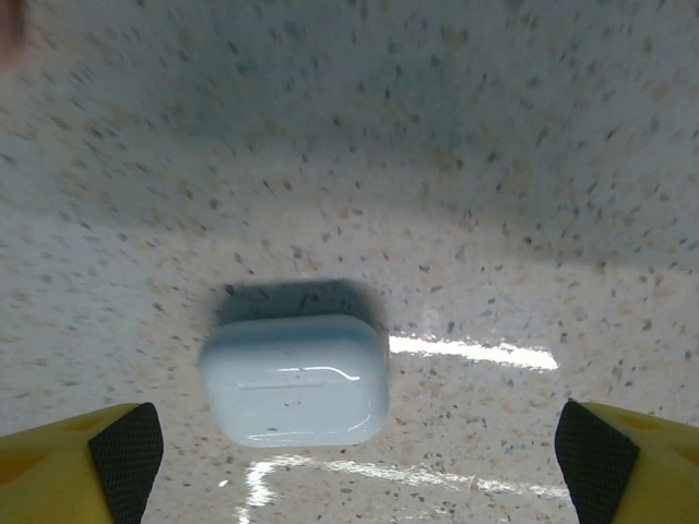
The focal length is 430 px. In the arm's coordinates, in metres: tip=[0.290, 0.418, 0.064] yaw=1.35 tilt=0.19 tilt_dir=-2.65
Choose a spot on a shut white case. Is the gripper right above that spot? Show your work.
Shut white case: pixel (295, 379)
Spot straight below the gripper: (371, 348)
Gap right in the picture ≈ -0.023 m
Gap up in the picture ≈ -0.009 m
Picture right, in the arm's axes = (cos(yaw), sin(yaw)) = (cos(1.35), sin(1.35)) = (0.219, 0.976)
Picture up, in the arm's axes = (-sin(yaw), cos(yaw)) = (-0.976, 0.219)
Move = gap right * picture right + gap up * picture up = -0.023 * (0.219, 0.976) + (-0.009) * (-0.976, 0.219) = (0.004, -0.024) m
Target = tip + move = (0.290, 0.418) + (0.004, -0.024) = (0.294, 0.394) m
Distance to move = sqrt(0.004^2 + (-0.024)^2) = 0.024 m
Lined up (within 0.02 m)? 0.024 >= 0.02, so no
